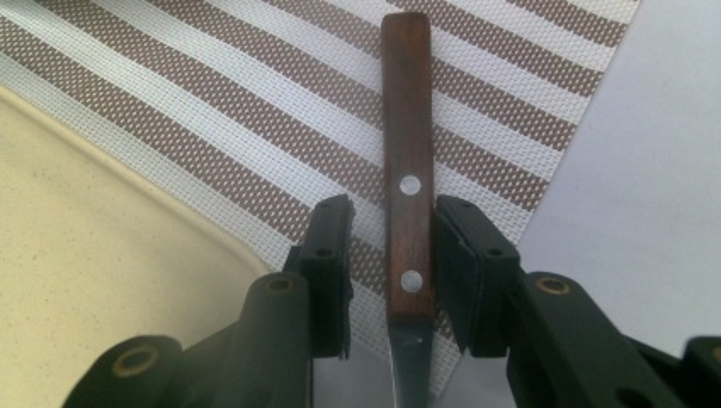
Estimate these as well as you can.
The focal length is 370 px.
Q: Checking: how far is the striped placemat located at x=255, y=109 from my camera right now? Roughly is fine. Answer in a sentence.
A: The distance from the camera to the striped placemat located at x=255, y=109 comes out to 123 mm.
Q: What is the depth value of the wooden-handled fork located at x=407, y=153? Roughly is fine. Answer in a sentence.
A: The camera sees the wooden-handled fork located at x=407, y=153 at a depth of 92 mm.
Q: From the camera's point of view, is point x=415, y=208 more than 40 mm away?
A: Yes
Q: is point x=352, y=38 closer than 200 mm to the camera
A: Yes
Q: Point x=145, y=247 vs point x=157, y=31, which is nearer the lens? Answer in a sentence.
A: Of the two, point x=145, y=247 and point x=157, y=31, the one nearest the camera is point x=145, y=247.
